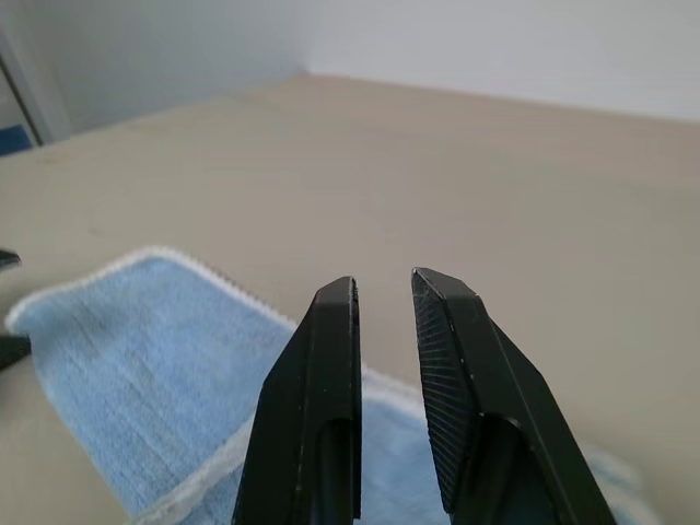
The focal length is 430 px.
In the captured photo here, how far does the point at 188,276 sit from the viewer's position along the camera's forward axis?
0.295 meters

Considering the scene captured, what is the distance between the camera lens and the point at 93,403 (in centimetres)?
20.8

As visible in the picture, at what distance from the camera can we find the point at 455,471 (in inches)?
2.60

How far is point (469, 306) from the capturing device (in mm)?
75

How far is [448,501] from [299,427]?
0.030 metres

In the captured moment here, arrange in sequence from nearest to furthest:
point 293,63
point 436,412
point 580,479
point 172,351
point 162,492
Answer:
point 580,479, point 436,412, point 162,492, point 172,351, point 293,63

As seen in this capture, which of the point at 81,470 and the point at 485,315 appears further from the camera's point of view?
the point at 81,470

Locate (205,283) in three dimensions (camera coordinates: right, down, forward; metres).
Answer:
(-0.093, 0.014, 0.288)

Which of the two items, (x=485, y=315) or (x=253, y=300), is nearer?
(x=485, y=315)

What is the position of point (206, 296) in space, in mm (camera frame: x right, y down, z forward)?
(-89, 22, 277)

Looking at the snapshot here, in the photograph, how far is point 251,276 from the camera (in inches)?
11.64

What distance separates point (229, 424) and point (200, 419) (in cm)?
1.5

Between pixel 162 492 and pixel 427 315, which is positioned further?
pixel 162 492

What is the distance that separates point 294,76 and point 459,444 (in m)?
0.876

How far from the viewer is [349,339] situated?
70 mm

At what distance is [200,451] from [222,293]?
0.374ft

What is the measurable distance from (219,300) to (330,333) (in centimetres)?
21.6

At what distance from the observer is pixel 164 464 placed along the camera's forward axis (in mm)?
179

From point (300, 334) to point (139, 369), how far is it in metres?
0.185

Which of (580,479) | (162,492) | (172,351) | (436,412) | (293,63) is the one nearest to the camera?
(580,479)

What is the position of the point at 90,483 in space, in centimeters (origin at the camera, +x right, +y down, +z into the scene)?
(-10.5, 9.1, 17.5)

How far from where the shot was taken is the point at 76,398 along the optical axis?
211mm

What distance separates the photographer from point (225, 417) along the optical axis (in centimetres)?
19.8
